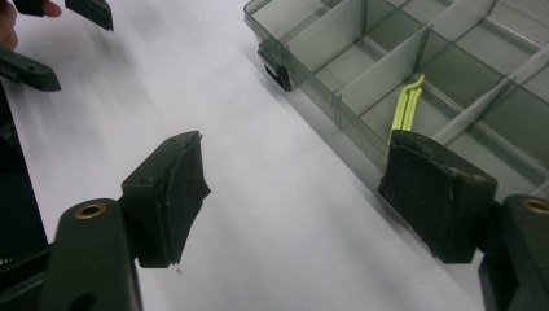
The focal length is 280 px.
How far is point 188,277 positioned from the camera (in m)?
0.175

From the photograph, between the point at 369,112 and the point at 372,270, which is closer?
the point at 372,270

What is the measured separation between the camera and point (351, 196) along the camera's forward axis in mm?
168

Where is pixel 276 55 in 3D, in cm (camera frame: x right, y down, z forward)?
(0.2, -6.4, 18.0)

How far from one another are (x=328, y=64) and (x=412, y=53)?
6.0 cm

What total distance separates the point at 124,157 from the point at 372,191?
0.187 meters

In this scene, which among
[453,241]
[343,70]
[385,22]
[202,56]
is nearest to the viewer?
[453,241]

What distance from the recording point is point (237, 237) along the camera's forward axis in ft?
0.578

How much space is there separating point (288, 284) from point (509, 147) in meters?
0.146

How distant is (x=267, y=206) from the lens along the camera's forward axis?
0.179 metres

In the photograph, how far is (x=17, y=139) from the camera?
0.279 m

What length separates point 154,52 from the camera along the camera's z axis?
0.263 metres

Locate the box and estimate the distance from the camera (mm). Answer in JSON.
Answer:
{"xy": [414, 71], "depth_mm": 183}

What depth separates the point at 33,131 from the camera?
0.864 ft

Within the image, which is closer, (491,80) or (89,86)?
(491,80)

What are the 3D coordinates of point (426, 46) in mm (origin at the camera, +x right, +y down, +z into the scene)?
(88, -63, 161)

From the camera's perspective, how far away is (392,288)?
0.479 feet

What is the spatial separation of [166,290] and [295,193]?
101 mm
